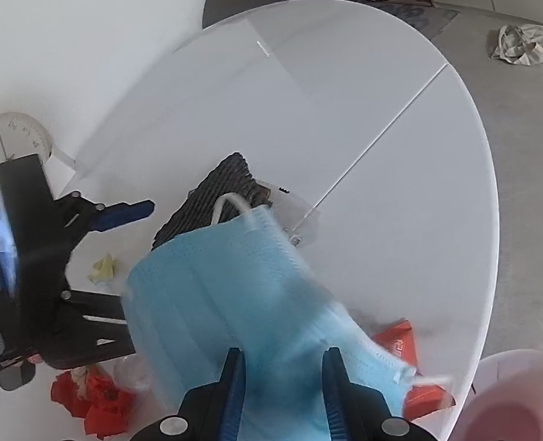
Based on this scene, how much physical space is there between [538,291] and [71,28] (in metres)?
1.389

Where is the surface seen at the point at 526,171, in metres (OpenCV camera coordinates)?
(0.807, -0.189, 0.938)

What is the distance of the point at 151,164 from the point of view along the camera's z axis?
22.23 inches

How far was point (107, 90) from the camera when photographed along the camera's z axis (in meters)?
0.860

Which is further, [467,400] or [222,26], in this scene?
[222,26]

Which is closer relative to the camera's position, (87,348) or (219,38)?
(87,348)

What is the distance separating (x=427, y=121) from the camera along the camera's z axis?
31.0 centimetres

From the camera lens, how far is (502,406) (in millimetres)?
428

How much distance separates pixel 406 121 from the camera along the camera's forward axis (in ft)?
1.059

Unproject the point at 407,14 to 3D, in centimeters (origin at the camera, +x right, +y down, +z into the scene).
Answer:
(76.3, -123.0, 173.9)

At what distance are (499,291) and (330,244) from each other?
2.571ft

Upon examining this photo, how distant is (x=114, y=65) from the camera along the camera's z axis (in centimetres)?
84.1

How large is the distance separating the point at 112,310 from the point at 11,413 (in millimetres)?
530

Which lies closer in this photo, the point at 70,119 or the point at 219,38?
the point at 219,38

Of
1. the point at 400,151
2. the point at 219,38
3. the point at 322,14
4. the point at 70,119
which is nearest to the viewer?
the point at 400,151

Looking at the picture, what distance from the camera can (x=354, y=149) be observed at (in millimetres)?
339

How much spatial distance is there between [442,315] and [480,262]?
0.047 meters

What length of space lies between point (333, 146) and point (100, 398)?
34.7 centimetres

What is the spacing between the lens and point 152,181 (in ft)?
1.734

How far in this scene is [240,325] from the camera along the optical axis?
5.65 inches

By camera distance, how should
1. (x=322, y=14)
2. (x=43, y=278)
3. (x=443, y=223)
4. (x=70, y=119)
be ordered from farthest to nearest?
(x=70, y=119), (x=322, y=14), (x=443, y=223), (x=43, y=278)

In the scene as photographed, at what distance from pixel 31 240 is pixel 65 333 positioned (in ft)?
0.275

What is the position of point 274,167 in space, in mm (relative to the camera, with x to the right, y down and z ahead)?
(3, -58, 388)
